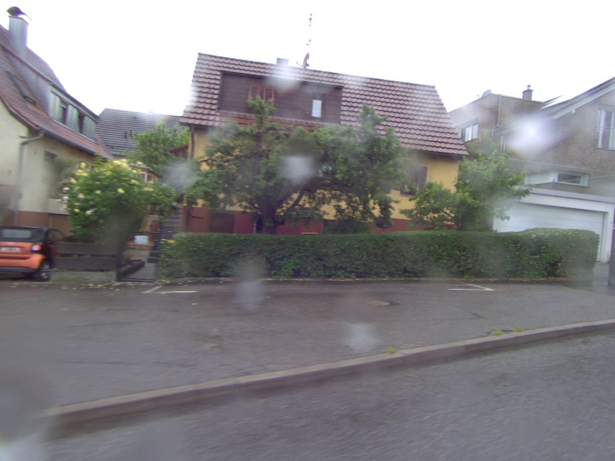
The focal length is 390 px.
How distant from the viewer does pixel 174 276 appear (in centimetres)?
1010

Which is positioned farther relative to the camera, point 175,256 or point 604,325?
point 175,256

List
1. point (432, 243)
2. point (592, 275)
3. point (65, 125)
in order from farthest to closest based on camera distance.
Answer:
point (65, 125)
point (592, 275)
point (432, 243)

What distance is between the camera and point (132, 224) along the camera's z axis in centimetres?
1166

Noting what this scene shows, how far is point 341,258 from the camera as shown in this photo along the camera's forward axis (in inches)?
428

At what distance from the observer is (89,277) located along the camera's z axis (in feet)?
32.1

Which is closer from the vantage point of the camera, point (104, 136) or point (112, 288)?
point (112, 288)

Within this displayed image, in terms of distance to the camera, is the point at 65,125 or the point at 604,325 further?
the point at 65,125

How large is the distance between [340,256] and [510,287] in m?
4.16

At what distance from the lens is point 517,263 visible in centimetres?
1167

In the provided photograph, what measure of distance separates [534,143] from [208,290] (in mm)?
20100

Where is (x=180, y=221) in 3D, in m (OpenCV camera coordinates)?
(-4.46, -0.29, 13.38)

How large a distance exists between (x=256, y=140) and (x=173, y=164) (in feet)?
7.56

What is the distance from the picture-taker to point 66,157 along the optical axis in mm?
13985

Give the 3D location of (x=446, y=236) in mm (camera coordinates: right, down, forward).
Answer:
(3948, 160, 11176)

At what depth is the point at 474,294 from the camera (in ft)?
27.0

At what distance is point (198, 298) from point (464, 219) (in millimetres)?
7890

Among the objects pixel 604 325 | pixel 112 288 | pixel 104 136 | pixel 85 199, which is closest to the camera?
pixel 604 325

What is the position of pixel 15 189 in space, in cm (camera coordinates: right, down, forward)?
(-974, -132, 1245)

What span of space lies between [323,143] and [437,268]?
482cm

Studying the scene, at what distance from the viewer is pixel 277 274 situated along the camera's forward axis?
414 inches

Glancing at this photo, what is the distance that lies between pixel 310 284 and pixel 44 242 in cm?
772

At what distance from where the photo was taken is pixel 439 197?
11.7 metres
